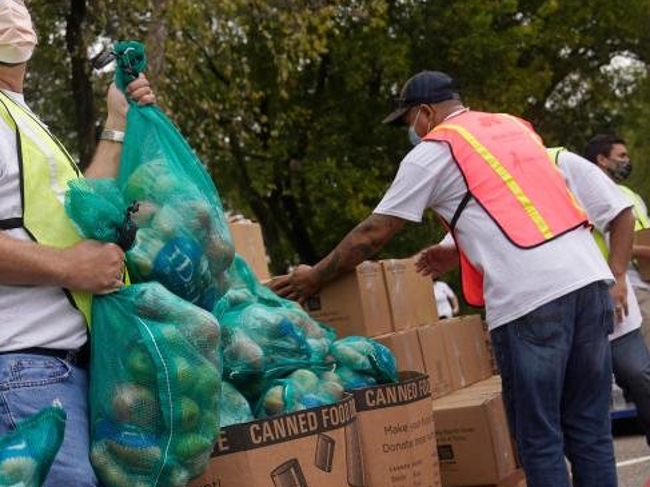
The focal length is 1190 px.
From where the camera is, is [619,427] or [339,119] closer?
[619,427]

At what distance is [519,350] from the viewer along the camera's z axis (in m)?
4.75

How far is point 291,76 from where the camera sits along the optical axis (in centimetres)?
1792

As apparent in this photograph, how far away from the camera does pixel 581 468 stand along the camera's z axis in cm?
494

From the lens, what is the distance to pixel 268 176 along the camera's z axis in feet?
68.7

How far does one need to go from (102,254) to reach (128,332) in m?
0.19

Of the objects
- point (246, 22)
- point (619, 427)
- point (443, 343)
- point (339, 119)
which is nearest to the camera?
point (443, 343)

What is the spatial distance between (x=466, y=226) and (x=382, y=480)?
53.6 inches

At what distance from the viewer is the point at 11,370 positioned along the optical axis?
2.60 metres

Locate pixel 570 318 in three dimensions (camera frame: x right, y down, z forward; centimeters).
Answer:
(96, 29, 475)

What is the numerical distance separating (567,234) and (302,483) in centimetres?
202

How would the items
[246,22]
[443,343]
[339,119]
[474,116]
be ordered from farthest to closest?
[339,119]
[246,22]
[443,343]
[474,116]

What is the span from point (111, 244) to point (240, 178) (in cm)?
1919

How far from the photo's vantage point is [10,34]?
2.94m

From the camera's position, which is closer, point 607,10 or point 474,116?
point 474,116

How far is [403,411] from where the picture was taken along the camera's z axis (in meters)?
4.10

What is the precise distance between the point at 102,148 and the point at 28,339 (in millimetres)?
644

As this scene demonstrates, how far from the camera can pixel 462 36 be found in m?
22.7

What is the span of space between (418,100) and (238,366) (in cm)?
203

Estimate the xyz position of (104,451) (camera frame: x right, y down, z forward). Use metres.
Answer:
(-0.50, 0.47, 2.64)

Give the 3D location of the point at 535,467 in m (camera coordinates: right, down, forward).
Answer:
(0.84, 0.89, 4.80)

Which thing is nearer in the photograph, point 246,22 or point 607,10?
point 246,22

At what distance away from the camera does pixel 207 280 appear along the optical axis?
3.03 m
